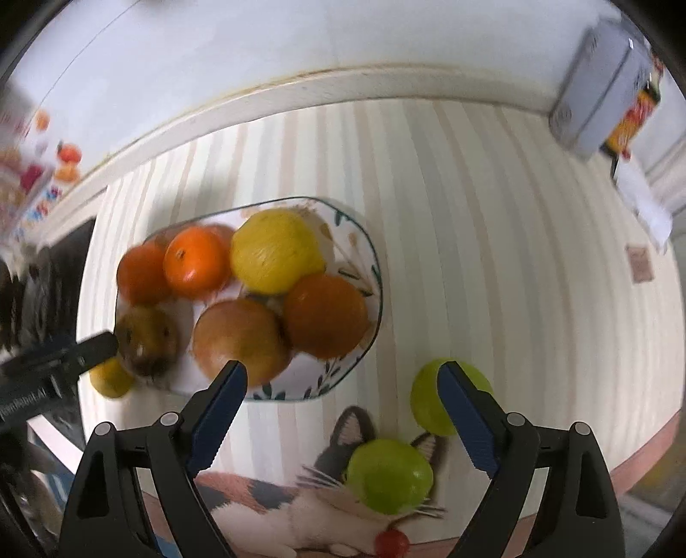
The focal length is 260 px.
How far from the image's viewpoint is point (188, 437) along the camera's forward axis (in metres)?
0.061

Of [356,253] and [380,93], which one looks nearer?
[356,253]

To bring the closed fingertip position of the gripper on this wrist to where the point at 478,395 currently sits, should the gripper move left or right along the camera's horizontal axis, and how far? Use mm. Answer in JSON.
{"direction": "right", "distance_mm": 47}

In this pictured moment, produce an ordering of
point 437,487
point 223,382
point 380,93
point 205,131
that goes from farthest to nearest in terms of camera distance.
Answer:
point 205,131 > point 380,93 > point 437,487 > point 223,382

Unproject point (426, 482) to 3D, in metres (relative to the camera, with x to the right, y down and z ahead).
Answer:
(0.057, 0.127, 0.136)

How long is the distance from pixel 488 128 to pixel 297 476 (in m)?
0.407

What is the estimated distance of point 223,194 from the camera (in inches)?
9.91

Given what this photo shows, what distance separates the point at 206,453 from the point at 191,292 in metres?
0.152

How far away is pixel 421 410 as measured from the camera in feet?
0.512

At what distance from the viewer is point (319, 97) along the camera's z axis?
25.3cm

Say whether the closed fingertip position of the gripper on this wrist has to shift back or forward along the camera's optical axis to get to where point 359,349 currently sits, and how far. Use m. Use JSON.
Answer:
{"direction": "forward", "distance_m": 0.045}

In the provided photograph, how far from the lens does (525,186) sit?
0.210 metres

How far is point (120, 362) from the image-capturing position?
0.196m

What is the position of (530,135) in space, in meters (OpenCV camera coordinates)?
(0.234, -0.192, 0.222)

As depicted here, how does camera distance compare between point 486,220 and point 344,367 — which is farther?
point 486,220

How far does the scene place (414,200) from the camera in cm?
22.2

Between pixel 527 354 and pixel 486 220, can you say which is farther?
pixel 486 220

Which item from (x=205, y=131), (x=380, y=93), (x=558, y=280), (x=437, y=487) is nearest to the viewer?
(x=437, y=487)

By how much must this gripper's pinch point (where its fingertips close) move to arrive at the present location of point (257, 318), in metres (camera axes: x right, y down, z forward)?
(-0.051, -0.020, 0.024)

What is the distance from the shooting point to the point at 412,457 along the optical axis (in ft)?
0.473

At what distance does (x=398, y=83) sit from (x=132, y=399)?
1.573 ft

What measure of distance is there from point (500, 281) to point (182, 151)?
0.411 meters

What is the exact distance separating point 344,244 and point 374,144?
126mm

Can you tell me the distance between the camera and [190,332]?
21.5 cm

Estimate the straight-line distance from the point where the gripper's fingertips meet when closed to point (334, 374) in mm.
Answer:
50

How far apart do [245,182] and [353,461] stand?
27.3 centimetres

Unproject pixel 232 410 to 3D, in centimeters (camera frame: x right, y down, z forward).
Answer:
(-4.3, 4.7, 9.1)
